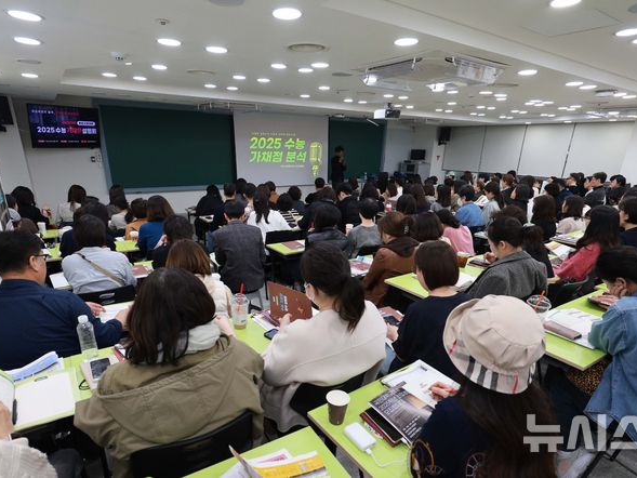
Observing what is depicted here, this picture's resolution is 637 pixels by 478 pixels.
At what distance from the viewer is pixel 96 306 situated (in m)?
2.35

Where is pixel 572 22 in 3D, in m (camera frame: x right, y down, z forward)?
(2.15, -1.84, 2.81)

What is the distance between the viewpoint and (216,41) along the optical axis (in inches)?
135

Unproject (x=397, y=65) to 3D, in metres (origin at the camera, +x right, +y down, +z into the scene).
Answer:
(0.93, -2.05, 3.94)

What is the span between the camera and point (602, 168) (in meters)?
10.7

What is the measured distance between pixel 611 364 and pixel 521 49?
3.30 metres

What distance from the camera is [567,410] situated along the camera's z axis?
2087mm

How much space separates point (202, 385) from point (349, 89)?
621 cm

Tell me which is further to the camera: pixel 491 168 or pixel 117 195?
pixel 491 168

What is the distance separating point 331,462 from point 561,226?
5344 mm

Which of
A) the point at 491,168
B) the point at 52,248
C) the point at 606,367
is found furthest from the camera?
the point at 491,168

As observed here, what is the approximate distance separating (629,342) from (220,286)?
240 centimetres

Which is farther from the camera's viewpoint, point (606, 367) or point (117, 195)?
point (117, 195)

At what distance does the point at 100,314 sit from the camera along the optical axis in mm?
2333

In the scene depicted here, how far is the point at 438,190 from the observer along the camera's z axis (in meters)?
5.87

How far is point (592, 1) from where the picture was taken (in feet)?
7.92

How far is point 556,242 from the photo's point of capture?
4.50 meters

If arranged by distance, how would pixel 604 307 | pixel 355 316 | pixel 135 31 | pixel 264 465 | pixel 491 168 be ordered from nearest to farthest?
pixel 264 465, pixel 355 316, pixel 604 307, pixel 135 31, pixel 491 168

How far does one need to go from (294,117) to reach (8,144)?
705 cm

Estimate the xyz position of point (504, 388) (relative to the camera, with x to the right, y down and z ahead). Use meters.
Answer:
(0.53, 0.42, 0.95)

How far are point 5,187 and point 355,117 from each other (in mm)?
9527

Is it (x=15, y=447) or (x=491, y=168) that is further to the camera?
(x=491, y=168)

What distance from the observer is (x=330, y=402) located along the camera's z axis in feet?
4.60
